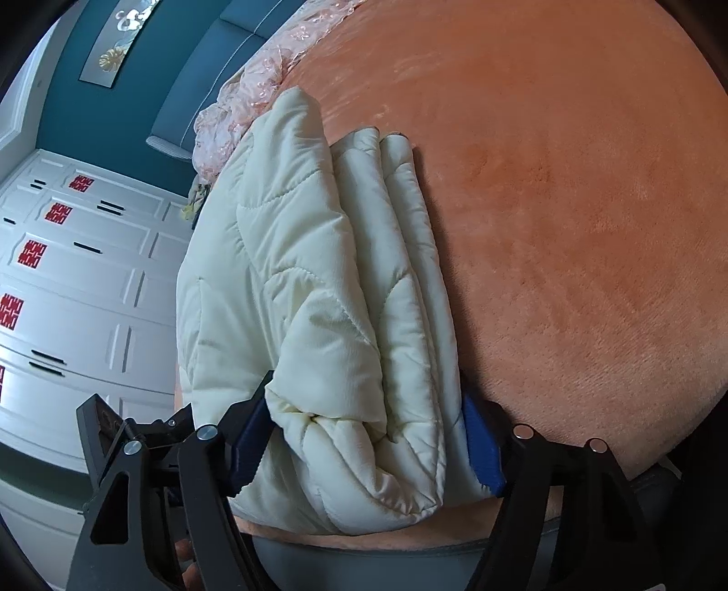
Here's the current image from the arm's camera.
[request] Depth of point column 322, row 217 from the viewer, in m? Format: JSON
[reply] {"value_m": 0.109}
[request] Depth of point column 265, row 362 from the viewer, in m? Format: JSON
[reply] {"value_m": 0.114}
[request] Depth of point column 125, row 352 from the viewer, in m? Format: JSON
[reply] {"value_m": 1.028}
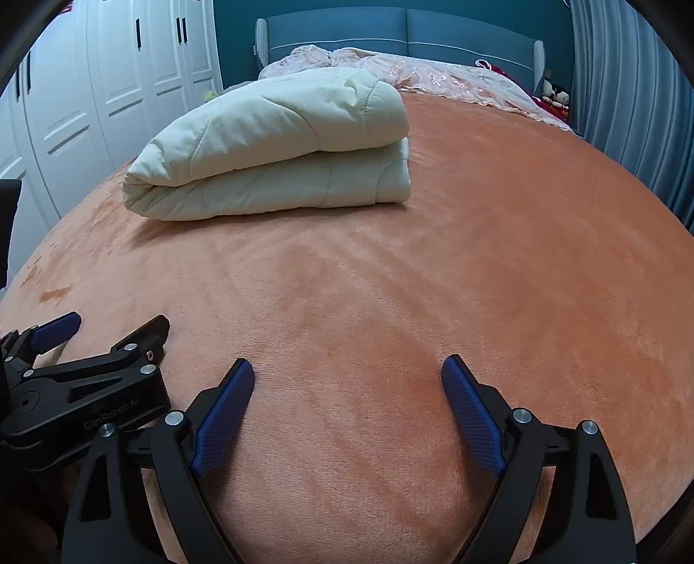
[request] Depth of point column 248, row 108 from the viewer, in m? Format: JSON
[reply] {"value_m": 0.162}
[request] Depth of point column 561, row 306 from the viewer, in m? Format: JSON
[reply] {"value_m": 0.129}
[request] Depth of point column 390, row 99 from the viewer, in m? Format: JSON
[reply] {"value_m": 0.157}
